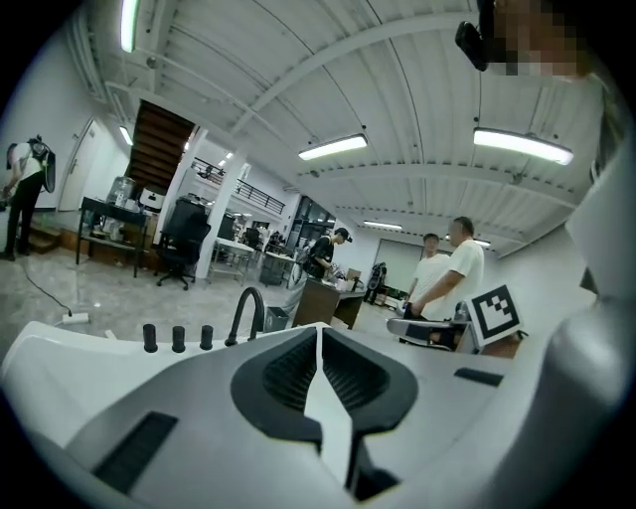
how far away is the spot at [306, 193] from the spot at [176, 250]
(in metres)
3.351m
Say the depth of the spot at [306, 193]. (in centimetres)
404.6cm
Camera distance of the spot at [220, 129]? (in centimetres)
199.3cm
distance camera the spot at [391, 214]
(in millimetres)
4030mm
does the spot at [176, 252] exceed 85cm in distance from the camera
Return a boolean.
True
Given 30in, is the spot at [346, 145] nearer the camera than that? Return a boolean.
False
